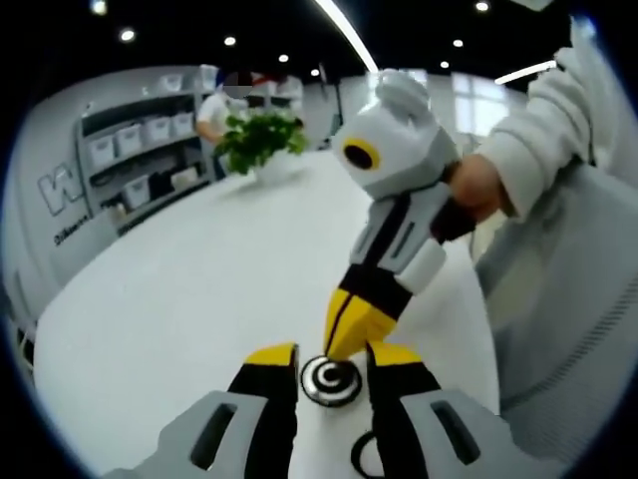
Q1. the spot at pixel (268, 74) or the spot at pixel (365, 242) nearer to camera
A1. the spot at pixel (365, 242)

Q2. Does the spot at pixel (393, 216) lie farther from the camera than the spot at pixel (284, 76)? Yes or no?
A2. no

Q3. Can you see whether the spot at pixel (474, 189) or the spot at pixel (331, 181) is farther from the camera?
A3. the spot at pixel (331, 181)

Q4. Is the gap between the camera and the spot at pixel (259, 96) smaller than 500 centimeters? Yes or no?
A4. yes

